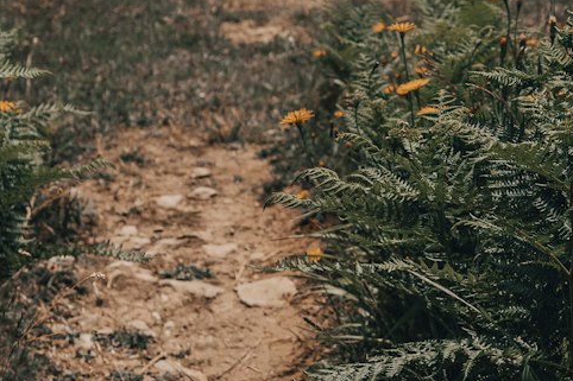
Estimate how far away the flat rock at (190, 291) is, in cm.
415.2
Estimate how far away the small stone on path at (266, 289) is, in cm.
412.1
